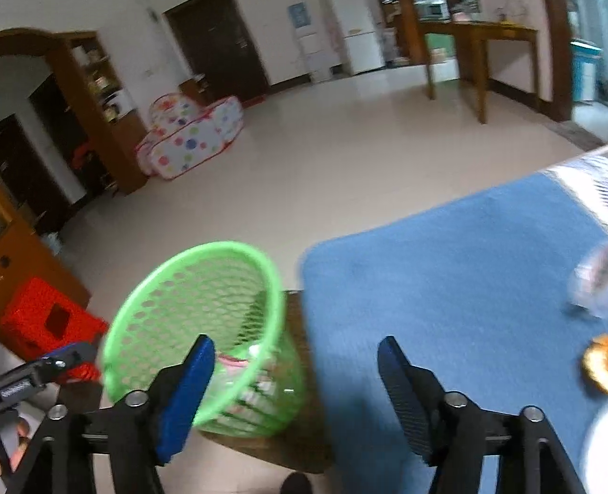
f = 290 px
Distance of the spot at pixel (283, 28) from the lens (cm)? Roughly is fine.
346
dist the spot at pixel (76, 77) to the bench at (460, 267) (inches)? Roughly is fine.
137
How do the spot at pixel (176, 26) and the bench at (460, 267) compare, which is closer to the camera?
bench at (460, 267)
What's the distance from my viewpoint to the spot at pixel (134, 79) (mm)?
2864
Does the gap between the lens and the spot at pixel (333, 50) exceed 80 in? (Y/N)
Y
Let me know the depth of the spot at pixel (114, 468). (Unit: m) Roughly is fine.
0.04
